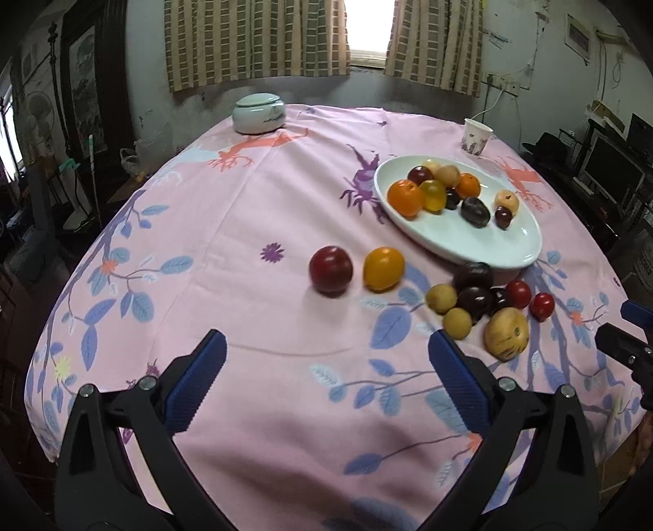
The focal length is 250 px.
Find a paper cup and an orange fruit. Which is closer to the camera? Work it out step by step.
Paper cup: at (477, 133), depth ≈ 43.7 cm
Orange fruit: at (404, 194), depth ≈ 27.6 cm
Depths: 27.6 < 43.7
Answer: orange fruit
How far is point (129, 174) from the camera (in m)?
0.960
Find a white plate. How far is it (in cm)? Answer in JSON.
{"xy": [445, 233], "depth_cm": 28.4}
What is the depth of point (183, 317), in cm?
20.0
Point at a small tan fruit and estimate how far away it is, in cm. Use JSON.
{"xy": [506, 334], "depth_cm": 16.2}
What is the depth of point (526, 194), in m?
0.378
